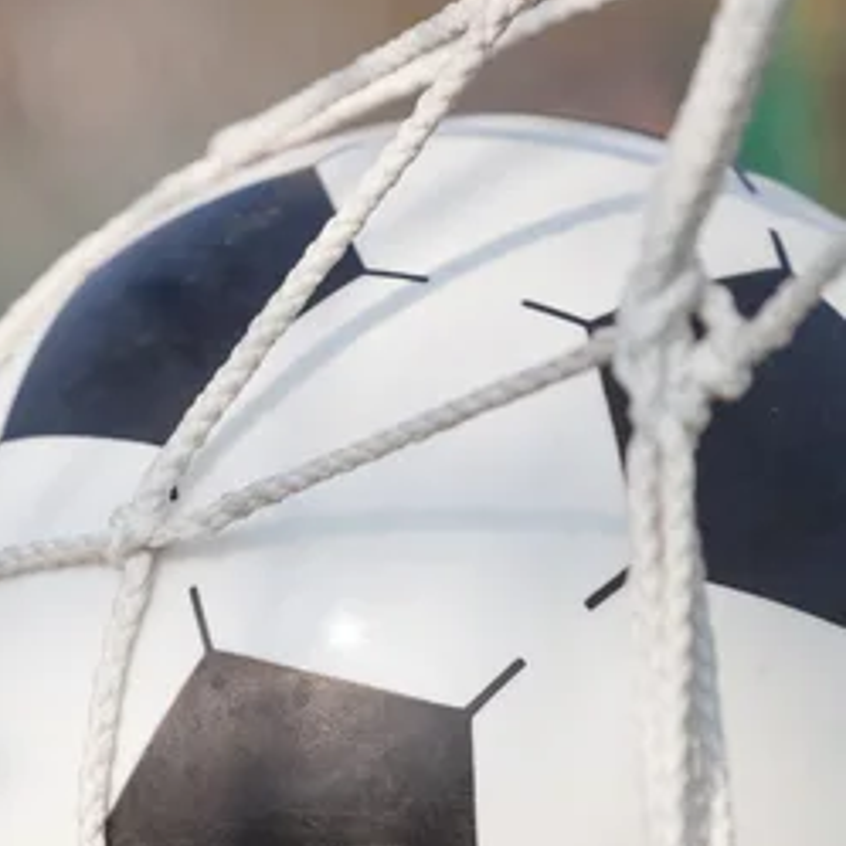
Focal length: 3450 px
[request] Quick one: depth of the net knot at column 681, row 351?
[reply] The camera is 56 centimeters from the net knot at column 681, row 351.
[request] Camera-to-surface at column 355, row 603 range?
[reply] Around 58 centimeters.
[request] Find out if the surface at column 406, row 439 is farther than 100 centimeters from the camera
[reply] nope
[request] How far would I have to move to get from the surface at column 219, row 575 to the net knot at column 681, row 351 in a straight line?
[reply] roughly 9 centimeters
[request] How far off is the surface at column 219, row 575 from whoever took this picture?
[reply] Depth: 59 centimeters.
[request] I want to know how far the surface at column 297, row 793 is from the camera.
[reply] It's roughly 58 centimeters from the lens.
